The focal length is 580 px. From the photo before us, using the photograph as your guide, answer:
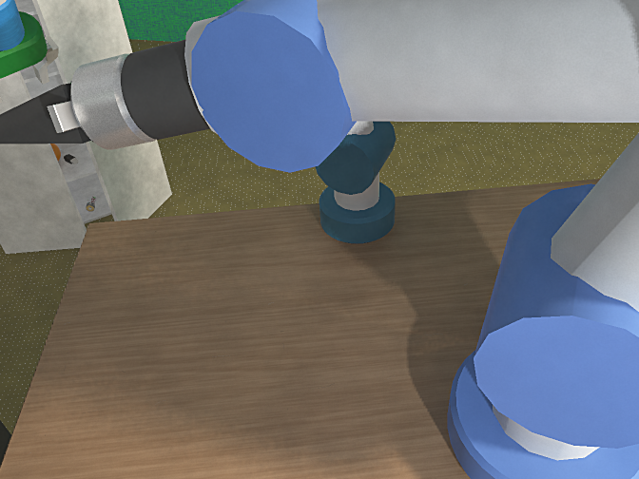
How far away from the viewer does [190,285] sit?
594 mm

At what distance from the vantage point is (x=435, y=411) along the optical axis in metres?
0.466

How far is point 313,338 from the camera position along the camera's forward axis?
532 mm

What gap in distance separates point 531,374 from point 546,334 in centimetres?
3.6

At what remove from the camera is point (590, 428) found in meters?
0.331

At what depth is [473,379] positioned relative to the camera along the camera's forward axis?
44.6 cm

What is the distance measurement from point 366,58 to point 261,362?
0.293 metres

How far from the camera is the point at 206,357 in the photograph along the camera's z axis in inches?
20.61

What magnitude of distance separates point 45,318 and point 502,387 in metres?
1.488

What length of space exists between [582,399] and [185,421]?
304mm

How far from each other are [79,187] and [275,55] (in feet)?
5.981

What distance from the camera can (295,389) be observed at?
0.492 metres

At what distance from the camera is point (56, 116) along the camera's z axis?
0.416m

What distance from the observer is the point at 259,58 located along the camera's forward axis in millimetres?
356

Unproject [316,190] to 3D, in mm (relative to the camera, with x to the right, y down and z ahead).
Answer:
(-11, -162, 1934)

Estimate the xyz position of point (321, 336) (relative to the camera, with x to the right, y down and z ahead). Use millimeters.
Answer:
(2, 89, 533)

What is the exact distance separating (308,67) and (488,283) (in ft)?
1.043

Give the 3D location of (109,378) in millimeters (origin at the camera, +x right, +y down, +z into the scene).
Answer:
(-181, 120, 513)
